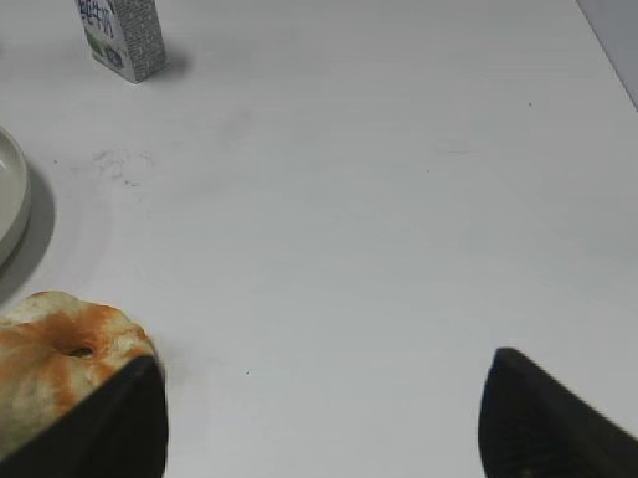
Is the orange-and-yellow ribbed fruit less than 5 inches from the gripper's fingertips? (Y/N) N
